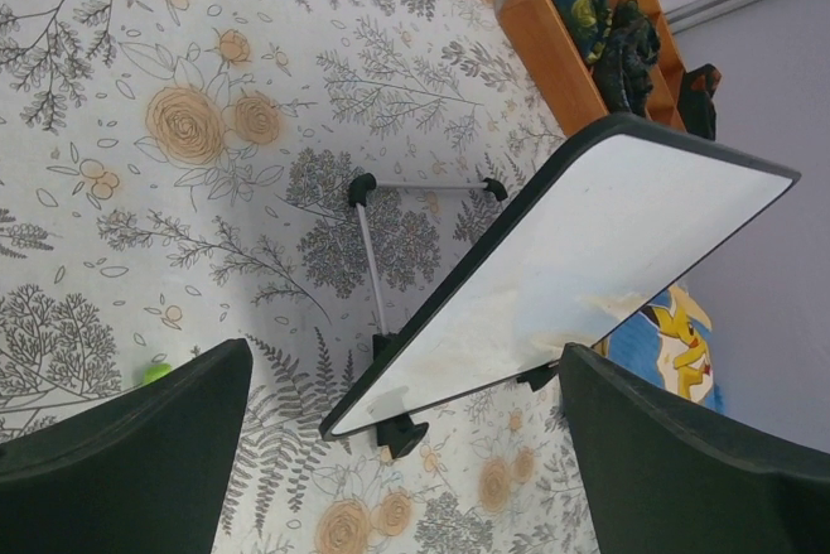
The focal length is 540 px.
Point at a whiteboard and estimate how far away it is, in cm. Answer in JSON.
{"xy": [645, 193], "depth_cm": 22.4}
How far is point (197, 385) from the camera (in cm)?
11.1
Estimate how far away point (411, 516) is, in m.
0.350
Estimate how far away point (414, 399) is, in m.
0.305
